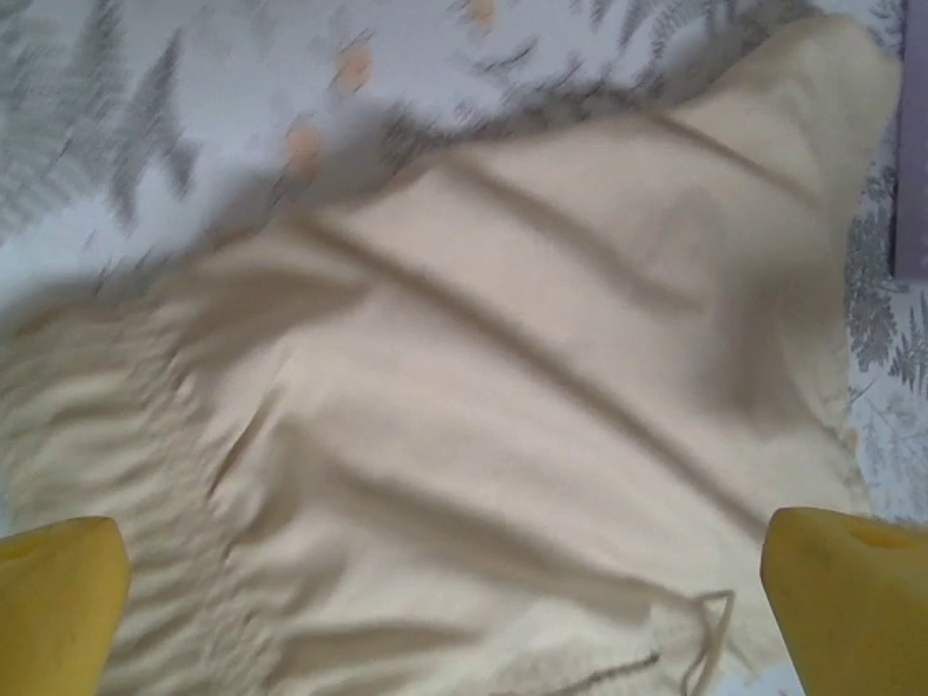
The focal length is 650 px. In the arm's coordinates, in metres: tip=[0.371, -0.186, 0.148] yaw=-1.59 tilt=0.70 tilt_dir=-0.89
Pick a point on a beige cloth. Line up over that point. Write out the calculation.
Beige cloth: pixel (456, 437)
Where the gripper would land: (246, 425)
Gap right in the picture ≈ 0.069 m
Gap up in the picture ≈ -0.013 m
Picture right, in the arm's axes = (cos(yaw), sin(yaw)) = (cos(-1.59), sin(-1.59)) = (-0.019, -1.000)
Picture up, in the arm's axes = (-sin(yaw), cos(yaw)) = (1.000, -0.019)
Move = gap right · picture right + gap up · picture up = 0.069 · (-0.019, -1.000) + (-0.013) · (1.000, -0.019) = (-0.014, -0.069) m
Target = tip + move = (0.371, -0.186) + (-0.014, -0.069) = (0.357, -0.255) m
Distance to move = √((-0.014)² + (-0.069)²) = 0.070 m
Lined up already (within 0.02 m)? 0.070 ≥ 0.02, so no
